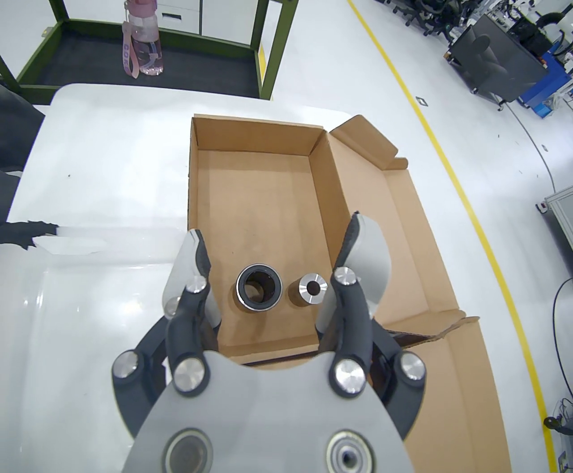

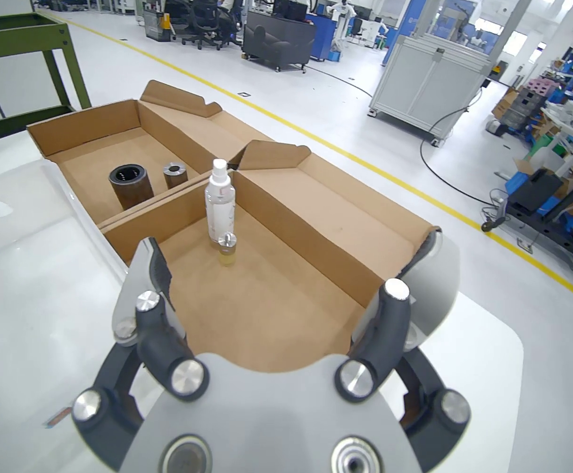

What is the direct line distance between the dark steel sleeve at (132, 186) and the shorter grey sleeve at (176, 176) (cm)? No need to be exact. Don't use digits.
Seven centimetres
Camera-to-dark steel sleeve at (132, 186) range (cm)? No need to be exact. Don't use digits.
Thirty-two centimetres
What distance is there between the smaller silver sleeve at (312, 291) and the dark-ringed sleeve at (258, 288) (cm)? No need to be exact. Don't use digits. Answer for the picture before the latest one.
Seven centimetres
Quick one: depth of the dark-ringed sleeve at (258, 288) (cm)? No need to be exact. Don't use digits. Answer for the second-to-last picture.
Twenty-eight centimetres
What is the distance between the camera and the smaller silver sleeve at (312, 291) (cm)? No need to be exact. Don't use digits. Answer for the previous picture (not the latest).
Twenty-seven centimetres
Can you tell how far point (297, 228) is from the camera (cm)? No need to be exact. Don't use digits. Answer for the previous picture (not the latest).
Thirty-five centimetres
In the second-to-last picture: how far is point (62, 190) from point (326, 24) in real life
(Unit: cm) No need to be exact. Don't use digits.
Two hundred sixty-eight centimetres
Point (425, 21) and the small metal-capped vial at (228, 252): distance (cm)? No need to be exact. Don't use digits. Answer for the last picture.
Three hundred eight centimetres
